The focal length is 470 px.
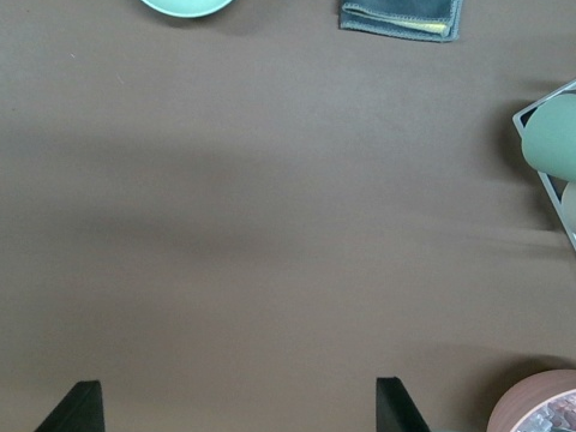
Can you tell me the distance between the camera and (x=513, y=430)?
0.487 meters

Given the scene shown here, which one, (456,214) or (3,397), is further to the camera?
(3,397)

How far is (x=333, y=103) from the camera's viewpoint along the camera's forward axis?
507 mm

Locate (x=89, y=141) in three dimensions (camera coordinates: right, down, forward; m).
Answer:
(-0.222, -0.084, 0.510)

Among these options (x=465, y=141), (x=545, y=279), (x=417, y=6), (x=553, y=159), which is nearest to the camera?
(x=553, y=159)

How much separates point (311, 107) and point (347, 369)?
0.315 m

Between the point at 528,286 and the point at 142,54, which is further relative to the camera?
the point at 528,286

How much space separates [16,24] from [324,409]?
569 millimetres

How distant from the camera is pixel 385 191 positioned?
52.7cm

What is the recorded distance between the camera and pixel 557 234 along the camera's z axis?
540 mm

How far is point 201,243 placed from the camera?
535 mm

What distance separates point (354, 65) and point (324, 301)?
270 mm

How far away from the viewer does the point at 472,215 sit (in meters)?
0.534

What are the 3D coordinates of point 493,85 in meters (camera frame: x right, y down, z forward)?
(0.222, -0.140, 0.506)

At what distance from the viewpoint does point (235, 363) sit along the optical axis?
56.6 cm

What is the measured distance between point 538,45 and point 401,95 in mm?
152

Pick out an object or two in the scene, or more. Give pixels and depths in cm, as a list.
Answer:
- pink bowl (533,407): 48.6 cm

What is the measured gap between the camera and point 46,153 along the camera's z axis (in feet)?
1.678
